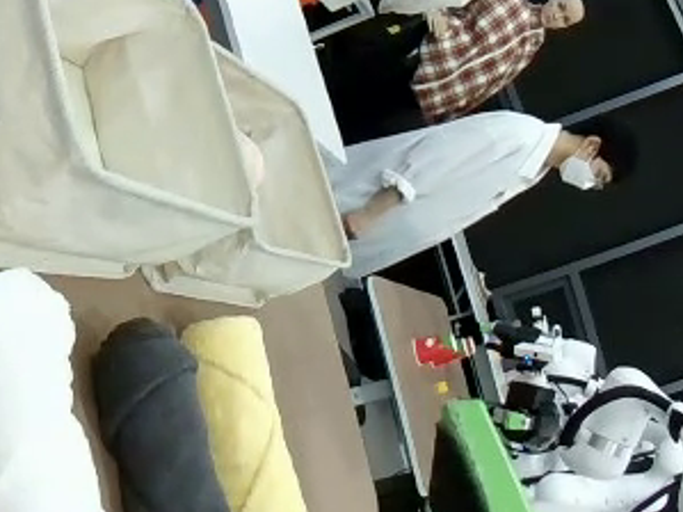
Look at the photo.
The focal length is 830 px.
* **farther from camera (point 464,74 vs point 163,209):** point 464,74
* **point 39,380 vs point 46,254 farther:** point 46,254
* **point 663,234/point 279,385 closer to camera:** point 279,385
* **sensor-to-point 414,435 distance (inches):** 85.2
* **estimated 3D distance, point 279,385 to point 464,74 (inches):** 105.5
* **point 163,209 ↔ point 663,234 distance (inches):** 173.3
